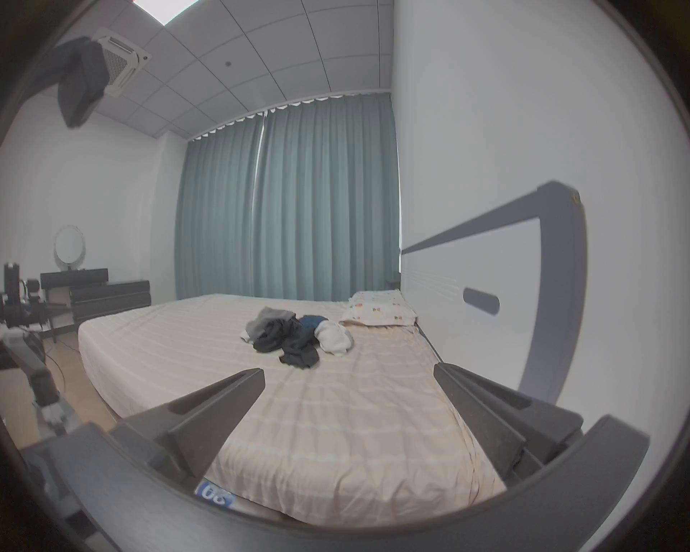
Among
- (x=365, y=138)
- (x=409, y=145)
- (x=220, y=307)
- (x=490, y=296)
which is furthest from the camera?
(x=365, y=138)

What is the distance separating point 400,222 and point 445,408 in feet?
5.825

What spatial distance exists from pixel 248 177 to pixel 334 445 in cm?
267.4

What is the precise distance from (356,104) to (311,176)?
1128 mm

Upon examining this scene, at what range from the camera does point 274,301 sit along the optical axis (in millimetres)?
1671

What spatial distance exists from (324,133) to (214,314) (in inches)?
87.23

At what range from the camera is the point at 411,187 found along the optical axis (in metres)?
1.176

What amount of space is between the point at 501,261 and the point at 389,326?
0.756 meters

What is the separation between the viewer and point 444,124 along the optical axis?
1.609 ft

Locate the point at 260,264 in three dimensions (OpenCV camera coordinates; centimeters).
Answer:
(-100.2, -13.9, 212.1)

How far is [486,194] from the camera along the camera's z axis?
0.327 meters

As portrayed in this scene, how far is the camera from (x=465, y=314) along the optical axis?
42.7cm

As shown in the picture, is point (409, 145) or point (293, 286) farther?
point (293, 286)

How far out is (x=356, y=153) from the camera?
185.5 centimetres

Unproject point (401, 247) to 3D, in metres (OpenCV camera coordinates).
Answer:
(0.539, -0.269, 1.710)

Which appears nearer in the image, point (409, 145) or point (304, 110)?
point (409, 145)

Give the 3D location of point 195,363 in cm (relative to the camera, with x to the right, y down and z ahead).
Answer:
(-53.7, 31.5, 52.2)

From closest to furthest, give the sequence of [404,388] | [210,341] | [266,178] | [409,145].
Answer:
[404,388] < [210,341] < [409,145] < [266,178]

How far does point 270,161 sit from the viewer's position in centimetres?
200.4

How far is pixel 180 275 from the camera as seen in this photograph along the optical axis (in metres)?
2.368

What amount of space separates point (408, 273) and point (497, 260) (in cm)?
92.5

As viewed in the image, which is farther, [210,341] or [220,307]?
[220,307]

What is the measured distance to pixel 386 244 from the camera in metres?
1.923
